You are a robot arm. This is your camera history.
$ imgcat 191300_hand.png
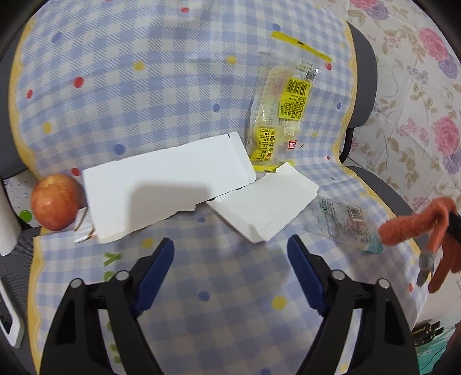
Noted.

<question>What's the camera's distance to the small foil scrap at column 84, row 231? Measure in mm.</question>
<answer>140 mm.</answer>
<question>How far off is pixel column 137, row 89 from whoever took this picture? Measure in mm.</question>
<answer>144 mm.</answer>
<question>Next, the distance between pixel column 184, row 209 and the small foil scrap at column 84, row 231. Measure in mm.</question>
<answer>122 mm.</answer>
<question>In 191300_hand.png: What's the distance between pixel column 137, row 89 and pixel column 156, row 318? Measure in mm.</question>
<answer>214 mm.</answer>
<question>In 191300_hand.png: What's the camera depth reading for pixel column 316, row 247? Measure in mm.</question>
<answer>174 mm.</answer>
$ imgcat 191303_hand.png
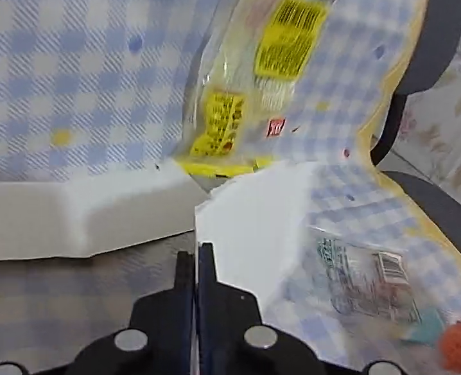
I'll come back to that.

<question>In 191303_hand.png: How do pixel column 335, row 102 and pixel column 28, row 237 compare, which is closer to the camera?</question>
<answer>Pixel column 28, row 237.</answer>
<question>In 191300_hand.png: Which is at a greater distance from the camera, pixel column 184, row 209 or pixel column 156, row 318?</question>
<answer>Pixel column 184, row 209.</answer>
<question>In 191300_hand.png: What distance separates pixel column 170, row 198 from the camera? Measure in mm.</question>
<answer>194 mm.</answer>
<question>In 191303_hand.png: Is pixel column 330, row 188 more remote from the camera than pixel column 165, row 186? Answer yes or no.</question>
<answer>Yes.</answer>
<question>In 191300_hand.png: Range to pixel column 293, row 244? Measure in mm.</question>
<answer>103 mm.</answer>
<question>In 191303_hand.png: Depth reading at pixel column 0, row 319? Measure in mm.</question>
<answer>159 mm.</answer>
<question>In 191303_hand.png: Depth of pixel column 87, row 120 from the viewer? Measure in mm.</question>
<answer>253 mm.</answer>
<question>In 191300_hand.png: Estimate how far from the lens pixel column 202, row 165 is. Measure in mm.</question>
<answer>218 mm.</answer>
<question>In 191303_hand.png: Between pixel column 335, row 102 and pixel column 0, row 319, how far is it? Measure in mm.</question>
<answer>336 mm.</answer>
